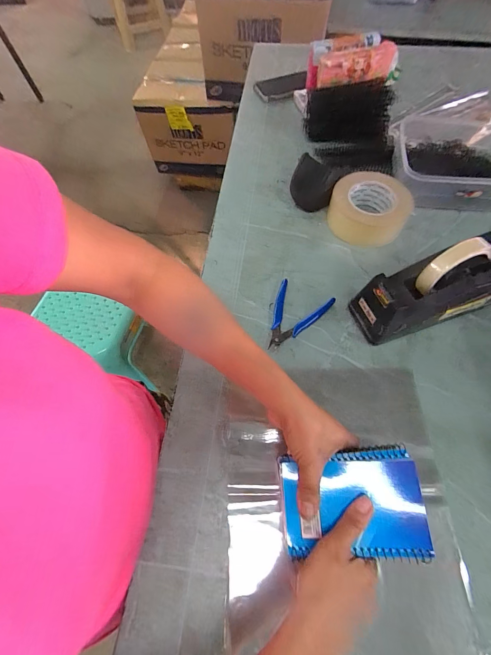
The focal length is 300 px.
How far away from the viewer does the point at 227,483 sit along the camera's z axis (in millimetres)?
367

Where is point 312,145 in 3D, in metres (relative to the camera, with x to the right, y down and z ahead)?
(0.144, -0.392, 0.648)

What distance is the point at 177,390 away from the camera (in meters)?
0.417

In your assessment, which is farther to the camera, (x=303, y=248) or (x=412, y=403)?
(x=303, y=248)

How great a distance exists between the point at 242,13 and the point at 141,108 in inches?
23.82

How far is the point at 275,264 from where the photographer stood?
0.512 meters

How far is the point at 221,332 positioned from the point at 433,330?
0.343m

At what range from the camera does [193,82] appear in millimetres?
1417

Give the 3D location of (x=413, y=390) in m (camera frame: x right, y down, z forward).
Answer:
(0.232, 0.087, 0.414)

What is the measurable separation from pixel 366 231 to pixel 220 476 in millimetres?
431

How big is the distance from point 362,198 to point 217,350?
443mm

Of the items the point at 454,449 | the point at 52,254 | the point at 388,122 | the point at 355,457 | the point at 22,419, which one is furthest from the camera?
the point at 388,122

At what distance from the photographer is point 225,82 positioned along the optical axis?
4.325 feet

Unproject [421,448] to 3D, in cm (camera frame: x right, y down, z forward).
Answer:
(22.3, 15.4, 38.1)

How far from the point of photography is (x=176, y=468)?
374mm

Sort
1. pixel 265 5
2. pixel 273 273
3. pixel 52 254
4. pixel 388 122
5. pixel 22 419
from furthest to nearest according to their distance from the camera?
pixel 265 5 > pixel 388 122 > pixel 273 273 > pixel 52 254 > pixel 22 419

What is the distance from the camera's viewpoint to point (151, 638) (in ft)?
0.999

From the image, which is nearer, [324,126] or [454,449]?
[454,449]

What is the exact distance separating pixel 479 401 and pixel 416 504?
0.209 metres

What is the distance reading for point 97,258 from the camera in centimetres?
24.3

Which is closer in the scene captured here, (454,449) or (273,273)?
(454,449)

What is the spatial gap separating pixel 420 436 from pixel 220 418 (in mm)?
261

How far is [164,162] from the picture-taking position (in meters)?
1.682
